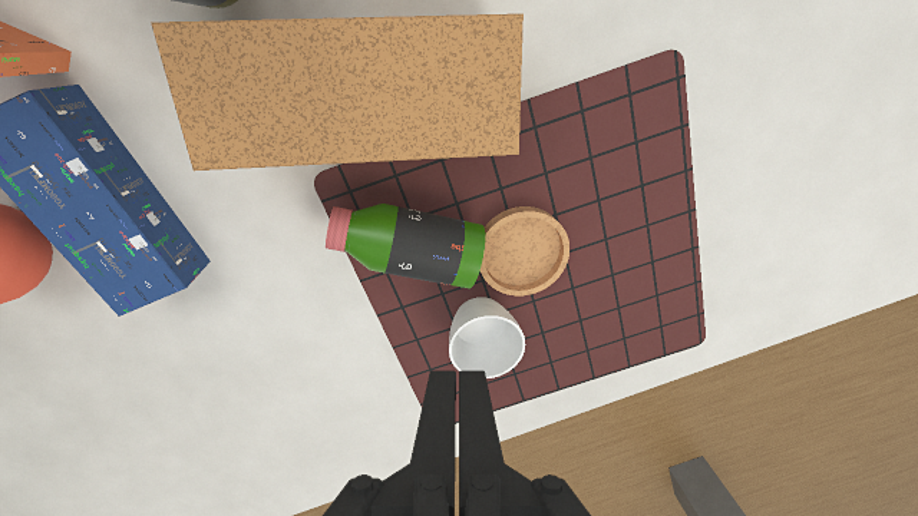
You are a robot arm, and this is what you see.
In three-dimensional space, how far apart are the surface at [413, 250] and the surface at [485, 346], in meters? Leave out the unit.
0.132
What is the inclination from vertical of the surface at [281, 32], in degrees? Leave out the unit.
90
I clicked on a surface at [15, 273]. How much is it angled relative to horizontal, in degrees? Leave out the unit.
63
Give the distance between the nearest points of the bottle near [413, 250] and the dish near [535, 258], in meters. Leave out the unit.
0.005
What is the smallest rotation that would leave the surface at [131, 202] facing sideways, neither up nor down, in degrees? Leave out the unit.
0
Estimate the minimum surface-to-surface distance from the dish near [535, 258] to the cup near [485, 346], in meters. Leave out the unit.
0.010
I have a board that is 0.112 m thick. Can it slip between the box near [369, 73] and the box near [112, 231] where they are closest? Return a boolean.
false
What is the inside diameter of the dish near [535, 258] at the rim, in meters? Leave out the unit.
0.064
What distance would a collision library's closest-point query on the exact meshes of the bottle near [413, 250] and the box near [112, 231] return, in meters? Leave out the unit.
0.094
